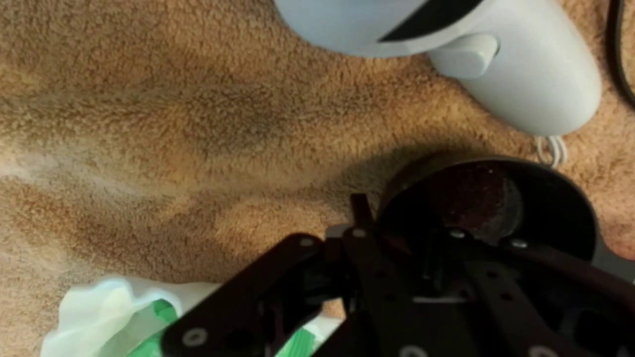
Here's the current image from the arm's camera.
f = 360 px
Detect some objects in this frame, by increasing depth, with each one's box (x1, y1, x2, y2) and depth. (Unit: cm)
white vr controller: [275, 0, 601, 136]; 12.7 cm
black cable: [606, 0, 635, 110]; 15.0 cm
brown fleece blanket: [0, 0, 635, 357]; 15.6 cm
black mug: [377, 152, 635, 283]; 15.6 cm

